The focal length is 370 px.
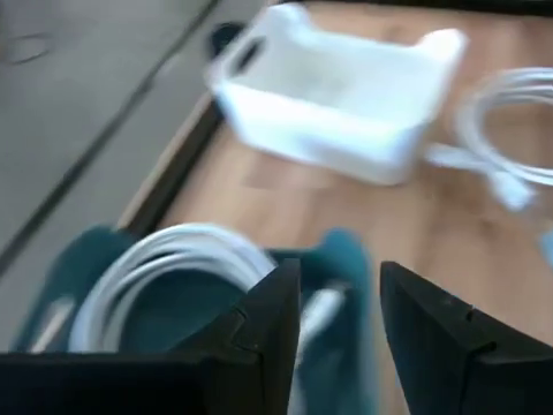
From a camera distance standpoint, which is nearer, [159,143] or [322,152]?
[322,152]

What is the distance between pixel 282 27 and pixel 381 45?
0.10m

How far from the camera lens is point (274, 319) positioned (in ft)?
0.23

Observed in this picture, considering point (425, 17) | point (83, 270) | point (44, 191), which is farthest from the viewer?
point (44, 191)

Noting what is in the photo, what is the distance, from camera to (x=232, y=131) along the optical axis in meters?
0.41

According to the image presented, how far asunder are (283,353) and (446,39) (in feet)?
1.08

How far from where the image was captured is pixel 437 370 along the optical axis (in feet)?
0.22

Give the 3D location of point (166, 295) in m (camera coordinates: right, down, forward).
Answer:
(-0.088, 0.071, 0.307)

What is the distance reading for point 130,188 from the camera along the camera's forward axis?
64.47 inches

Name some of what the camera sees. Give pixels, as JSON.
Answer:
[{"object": "white coiled HDMI cable", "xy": [165, 271]}]

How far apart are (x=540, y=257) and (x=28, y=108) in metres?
2.41

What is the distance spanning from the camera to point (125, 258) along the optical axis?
0.26 m

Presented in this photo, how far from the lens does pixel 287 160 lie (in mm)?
377

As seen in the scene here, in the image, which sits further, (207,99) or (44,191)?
(44,191)

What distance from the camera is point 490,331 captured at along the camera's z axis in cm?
6.2

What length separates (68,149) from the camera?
6.036 ft

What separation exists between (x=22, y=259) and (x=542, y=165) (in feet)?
5.69

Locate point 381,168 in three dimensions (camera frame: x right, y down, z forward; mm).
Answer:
(90, -33, 312)
